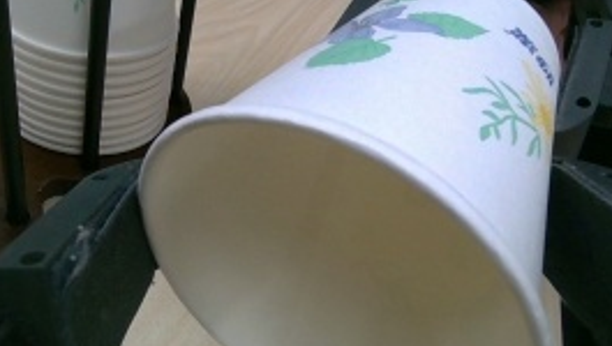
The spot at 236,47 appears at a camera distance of 347 mm.
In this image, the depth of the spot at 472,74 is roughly 84 mm.
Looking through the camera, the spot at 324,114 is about 65 mm away.
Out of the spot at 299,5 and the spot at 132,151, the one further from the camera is the spot at 299,5.
